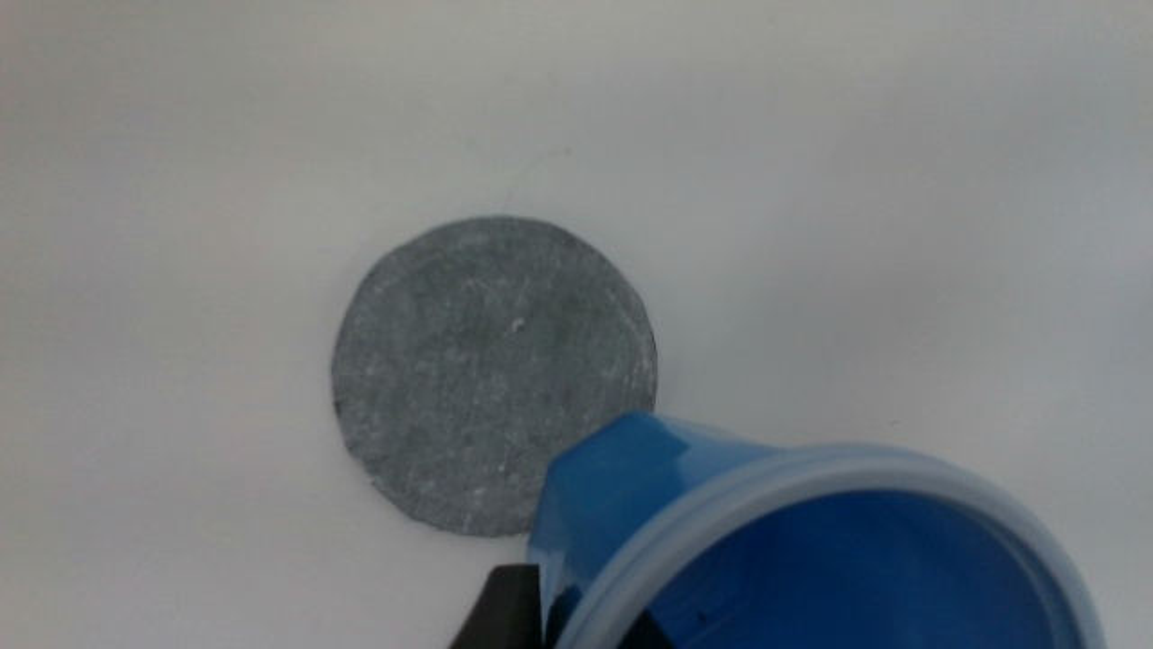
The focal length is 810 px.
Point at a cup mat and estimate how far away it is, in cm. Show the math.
Location: (490, 397)
Endpoints: (370, 476), (599, 254)
Apparent size = sqrt((599 - 370)^2 + (476 - 254)^2) = 319 px
True size: about 8.6 cm
Depth = focal length * true size / apparent size = 810 * 8.6 / 319 = 21.8 cm
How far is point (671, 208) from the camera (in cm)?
23.1
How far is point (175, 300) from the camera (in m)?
0.214
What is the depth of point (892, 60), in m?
0.229
